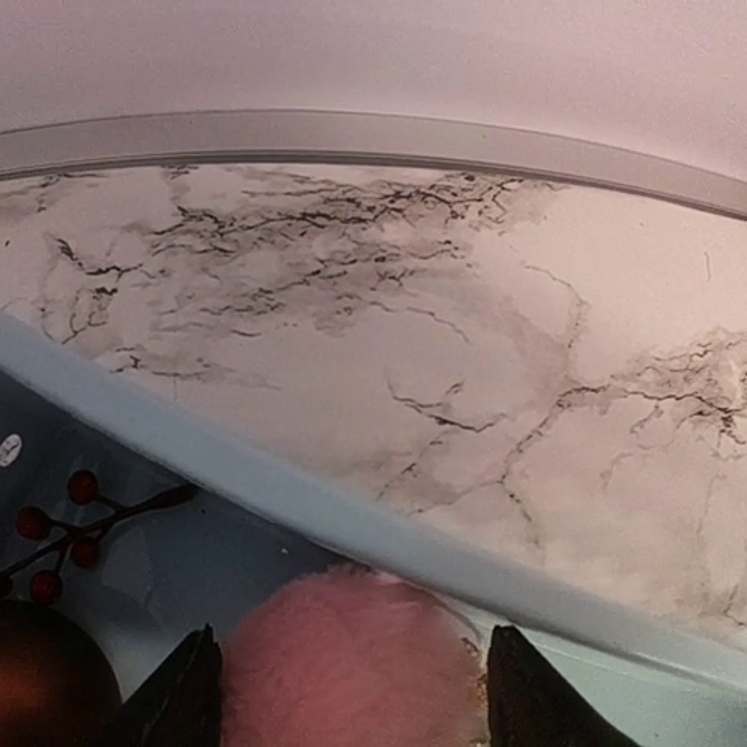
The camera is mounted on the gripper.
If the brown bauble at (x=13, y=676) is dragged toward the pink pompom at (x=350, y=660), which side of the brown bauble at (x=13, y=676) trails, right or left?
Left
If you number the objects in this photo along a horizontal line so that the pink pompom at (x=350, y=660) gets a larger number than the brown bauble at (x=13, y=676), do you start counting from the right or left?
Left
